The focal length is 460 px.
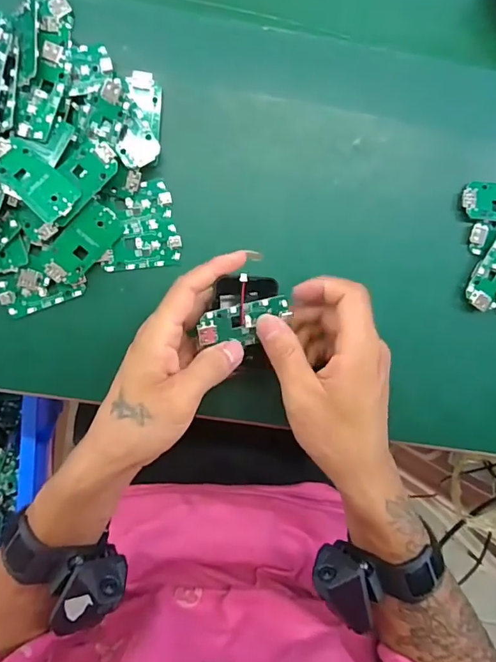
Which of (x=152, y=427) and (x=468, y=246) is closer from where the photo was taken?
(x=152, y=427)

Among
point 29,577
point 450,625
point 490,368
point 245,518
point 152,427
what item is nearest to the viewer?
point 152,427

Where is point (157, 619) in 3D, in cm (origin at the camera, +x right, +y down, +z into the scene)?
(-7.0, 22.3, 36.3)

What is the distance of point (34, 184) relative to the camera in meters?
0.313

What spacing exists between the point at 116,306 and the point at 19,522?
160 mm

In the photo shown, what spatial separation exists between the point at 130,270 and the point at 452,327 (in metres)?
0.257

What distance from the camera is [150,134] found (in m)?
0.328

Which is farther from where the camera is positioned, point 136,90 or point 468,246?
point 468,246

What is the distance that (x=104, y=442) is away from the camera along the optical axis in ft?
0.918

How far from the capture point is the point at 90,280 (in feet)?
1.134

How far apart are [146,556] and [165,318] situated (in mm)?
254

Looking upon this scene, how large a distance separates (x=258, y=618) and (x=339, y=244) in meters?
0.310

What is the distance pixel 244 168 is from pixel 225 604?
351 millimetres

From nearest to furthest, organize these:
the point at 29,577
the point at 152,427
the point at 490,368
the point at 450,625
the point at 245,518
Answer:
the point at 152,427
the point at 29,577
the point at 450,625
the point at 490,368
the point at 245,518

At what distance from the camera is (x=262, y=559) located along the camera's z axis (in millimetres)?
422

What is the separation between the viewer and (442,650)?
336 millimetres

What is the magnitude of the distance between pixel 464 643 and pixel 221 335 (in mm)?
282

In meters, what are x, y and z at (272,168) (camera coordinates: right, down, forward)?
(0.018, -0.121, 0.344)

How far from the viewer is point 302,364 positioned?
29.7cm

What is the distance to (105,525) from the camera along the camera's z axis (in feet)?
1.106

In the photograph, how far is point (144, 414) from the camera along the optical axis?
0.273 metres

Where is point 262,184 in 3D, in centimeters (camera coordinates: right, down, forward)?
(1.1, -11.0, 34.5)

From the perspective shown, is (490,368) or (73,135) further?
(490,368)
